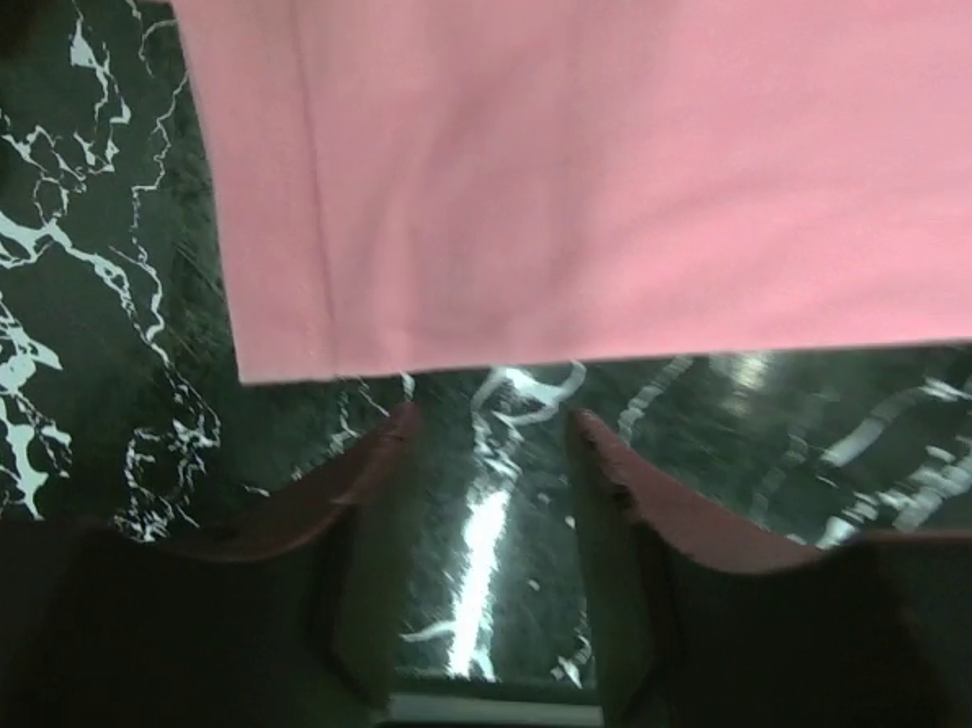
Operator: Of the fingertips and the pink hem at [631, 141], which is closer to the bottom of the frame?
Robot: the fingertips
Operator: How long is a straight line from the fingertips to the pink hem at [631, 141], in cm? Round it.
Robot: 7cm
